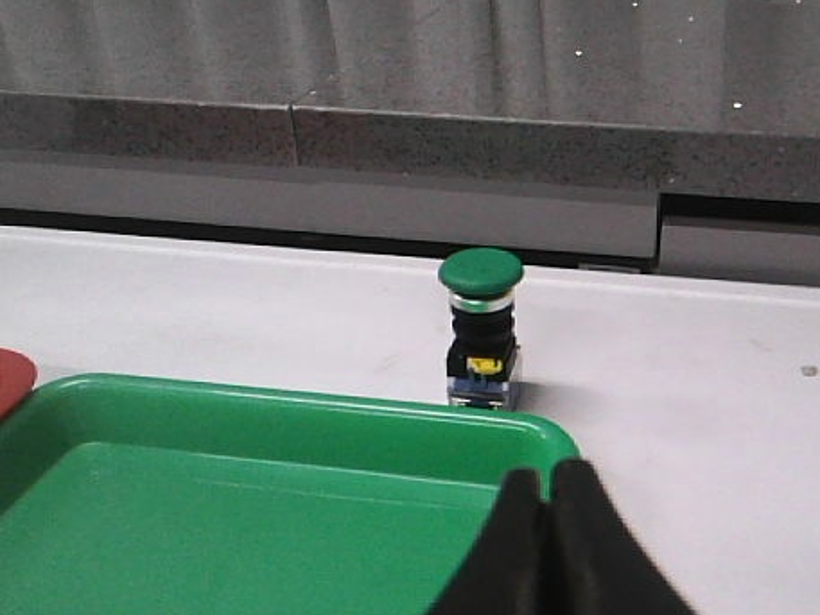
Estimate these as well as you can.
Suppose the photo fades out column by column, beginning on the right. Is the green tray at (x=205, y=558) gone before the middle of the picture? No
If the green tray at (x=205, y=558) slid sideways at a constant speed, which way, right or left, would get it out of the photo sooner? Left
